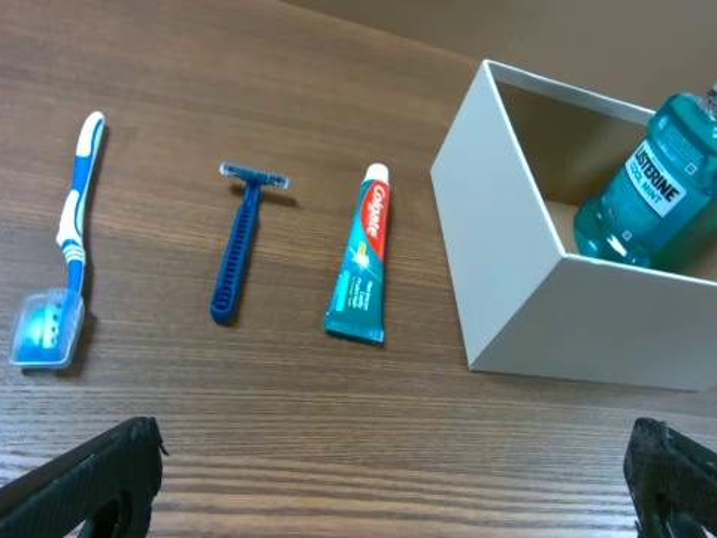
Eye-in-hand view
**Question:** If you push the bottle located at (x=692, y=159) sideways from its left side, as seen from the camera, does it move away from the gripper or toward the gripper?
1: toward the gripper
2: away from the gripper
**Answer:** 2: away from the gripper

**Question:** If only the left half of the picture were blacked out, would the bottle located at (x=692, y=159) be mostly blacked out too?
1: no
2: yes
**Answer:** 1: no

